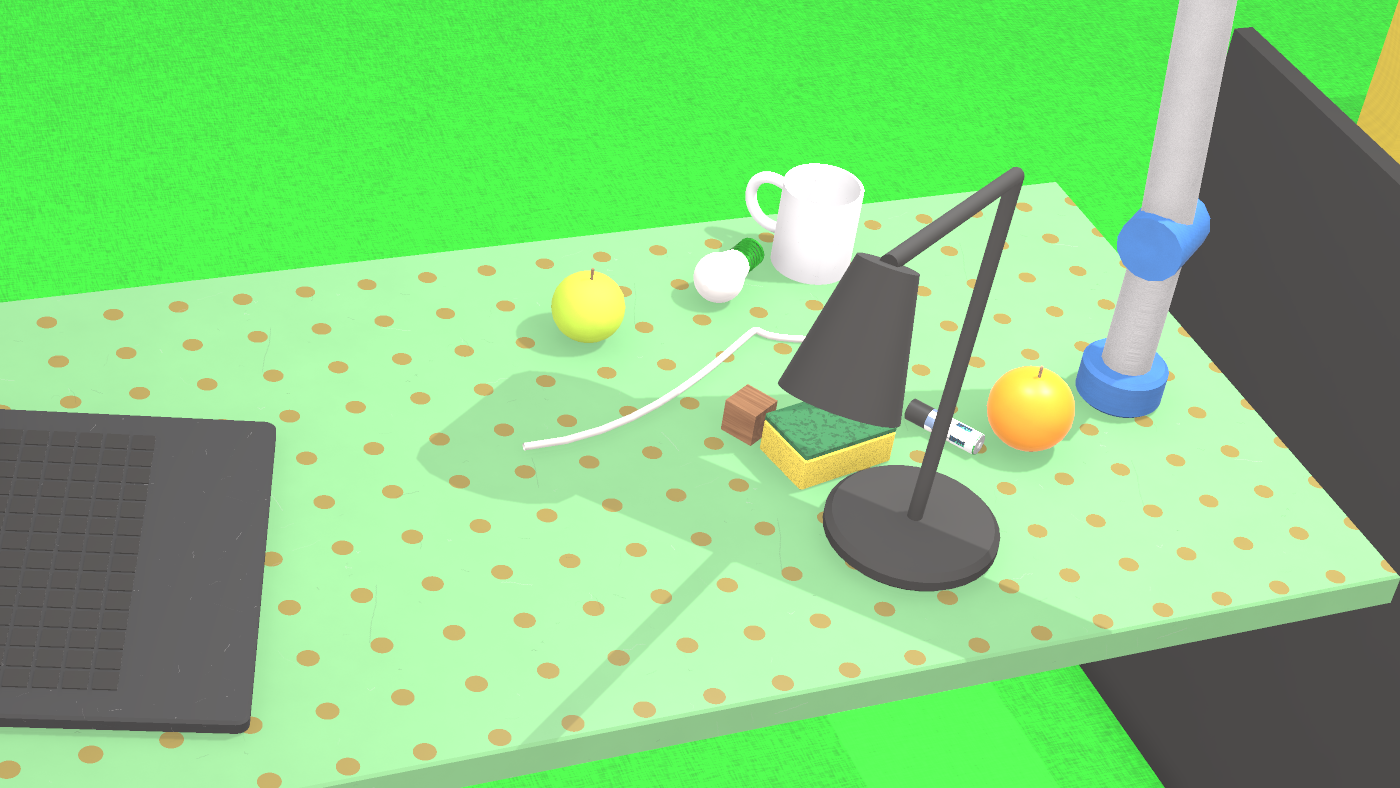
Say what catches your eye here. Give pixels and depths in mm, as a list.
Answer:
- bulb (727, 270): 1999 mm

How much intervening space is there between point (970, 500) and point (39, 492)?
0.685 metres

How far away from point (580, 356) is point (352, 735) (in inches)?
18.10

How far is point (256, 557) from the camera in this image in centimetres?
169.0

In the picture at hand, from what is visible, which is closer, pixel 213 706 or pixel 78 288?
pixel 213 706

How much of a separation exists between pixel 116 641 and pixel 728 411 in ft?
1.689

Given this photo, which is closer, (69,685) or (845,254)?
(69,685)

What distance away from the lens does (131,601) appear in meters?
1.639

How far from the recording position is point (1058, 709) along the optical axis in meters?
2.598

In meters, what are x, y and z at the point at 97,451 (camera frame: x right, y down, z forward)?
(-0.439, 0.042, 1.756)

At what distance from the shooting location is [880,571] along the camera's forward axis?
176.0 cm

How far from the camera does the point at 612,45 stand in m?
3.614

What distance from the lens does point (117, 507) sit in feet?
5.617

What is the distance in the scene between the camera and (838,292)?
4.721ft

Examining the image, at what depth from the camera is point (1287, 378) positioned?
222.8 centimetres

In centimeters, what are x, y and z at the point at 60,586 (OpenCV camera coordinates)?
(-43.5, 13.1, 164.1)

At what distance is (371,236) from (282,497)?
4.626 feet

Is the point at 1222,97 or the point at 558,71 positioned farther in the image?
the point at 558,71
